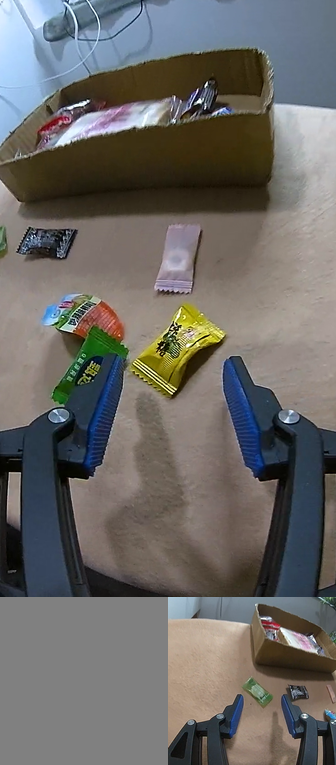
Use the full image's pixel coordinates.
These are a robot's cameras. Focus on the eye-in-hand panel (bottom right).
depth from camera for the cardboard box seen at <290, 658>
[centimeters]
17.2
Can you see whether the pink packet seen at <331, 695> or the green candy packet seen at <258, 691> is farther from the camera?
pink packet
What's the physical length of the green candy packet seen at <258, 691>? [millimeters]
48
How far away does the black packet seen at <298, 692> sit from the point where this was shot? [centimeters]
16.9
